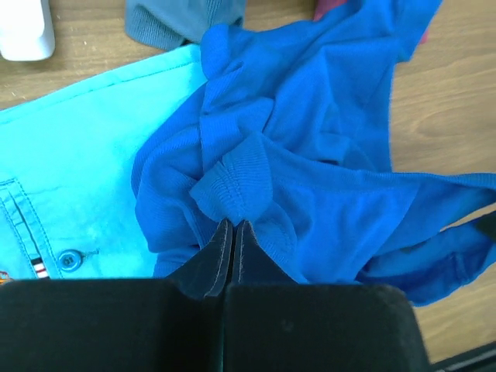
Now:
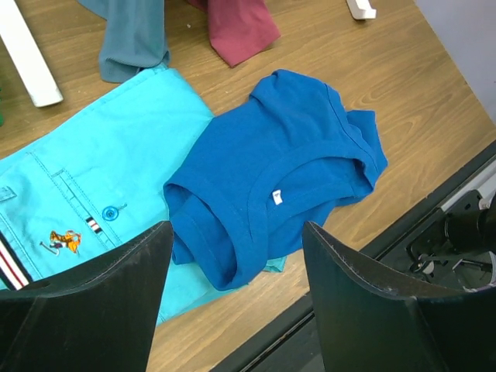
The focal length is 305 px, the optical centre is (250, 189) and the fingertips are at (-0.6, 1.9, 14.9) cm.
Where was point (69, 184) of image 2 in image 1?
[19, 203]
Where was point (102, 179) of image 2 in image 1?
[72, 207]
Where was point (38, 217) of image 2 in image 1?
out of view
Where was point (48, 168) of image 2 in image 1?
out of view
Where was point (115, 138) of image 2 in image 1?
[111, 149]
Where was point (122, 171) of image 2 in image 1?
[106, 201]
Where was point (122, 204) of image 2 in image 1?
[91, 250]
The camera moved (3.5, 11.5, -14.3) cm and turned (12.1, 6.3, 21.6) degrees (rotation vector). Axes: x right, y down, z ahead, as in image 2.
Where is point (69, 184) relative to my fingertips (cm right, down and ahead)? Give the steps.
In image 1: (19, 203)
Lens distortion: small
Without the rotation = (19, 203) rotated by (-12.1, -6.3, -21.6) degrees = (-18, 380)
Shift in y = 380 − 184 = 196 px
Pixels from centre = 380 − 189 = 191 px
Depth = (focal length × move down − pixels from centre × move ahead) ÷ shift = (305 × 11.5 − 191 × (-14.3)) ÷ 196 = (3507.5 − (-2731.3)) ÷ 196 = 6238.8 ÷ 196 = 31.8 cm
Right of the camera ≈ -19.1 cm
Down from the camera ≈ -0.5 cm
From the fingertips = (right, down, depth) − fingertips = (-19.1, -0.5, 31.8) − (-0.6, 1.9, 14.9) = (-18.5, -2.4, 16.9) cm
Would the fingertips close on that exact spot? no
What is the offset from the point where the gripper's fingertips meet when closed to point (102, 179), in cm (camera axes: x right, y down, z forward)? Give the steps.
In image 1: (72, 207)
Lens distortion: small
Without the rotation = (72, 207) rotated by (-12.1, -6.3, -21.6) degrees = (47, 358)
Shift in y = 358 − 179 = 179 px
Pixels from centre = 358 − 189 = 169 px
Depth = (focal length × move down − pixels from centre × move ahead) ÷ shift = (305 × 11.5 − 169 × (-14.3)) ÷ 179 = (3507.5 − (-2416.7)) ÷ 179 = 5924.2 ÷ 179 = 33.1 cm
Right of the camera = (x − centre x) × depth ÷ focal length = (102 − 250) × 33.1 ÷ 305 = -16.1 cm
Down from the camera = (y − centre y) × depth ÷ focal length = (179 − 189) × 33.1 ÷ 305 = -1.1 cm
From the fingertips = (right, down, depth) − fingertips = (-16.1, -1.1, 33.1) − (-0.6, 1.9, 14.9) = (-15.5, -3.0, 18.2) cm
Would the fingertips close on that exact spot? no
